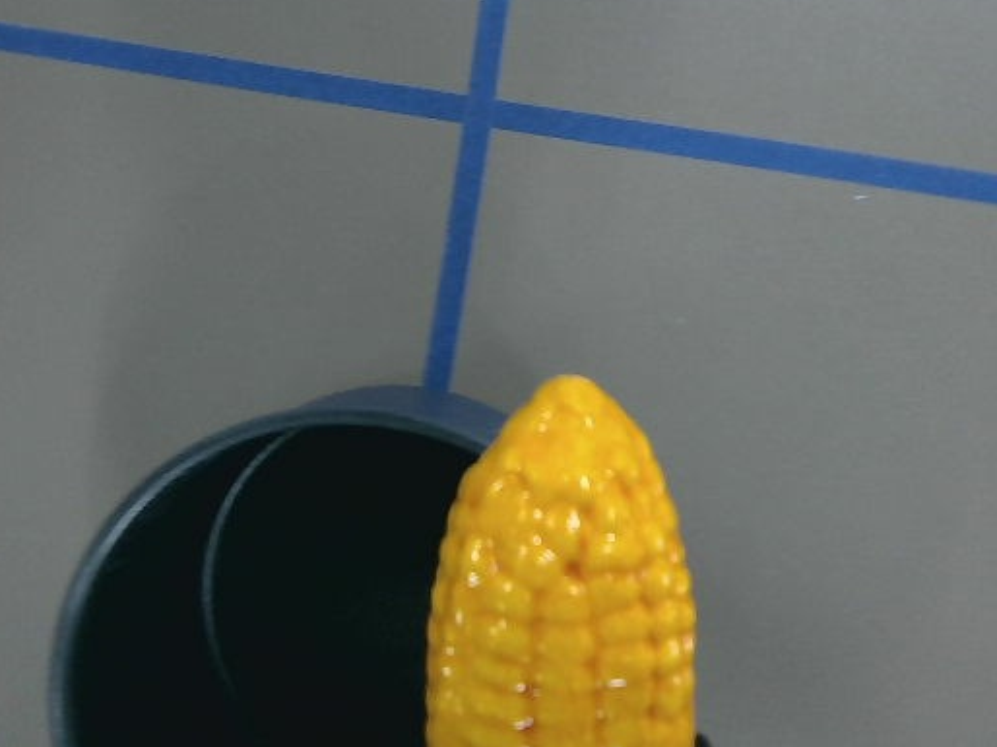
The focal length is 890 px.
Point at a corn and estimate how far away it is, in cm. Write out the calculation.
Pixel: (563, 608)
Edges: (439, 568), (687, 568)
Size in pixels = 687 - 439 = 248 px
Real size ≈ 4.5 cm
Distance = focal length × real size / size in pixels = 890 × 4.5 / 248 = 16.1 cm
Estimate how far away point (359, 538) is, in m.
0.311
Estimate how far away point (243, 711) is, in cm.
30.8
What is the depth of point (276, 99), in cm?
32.2
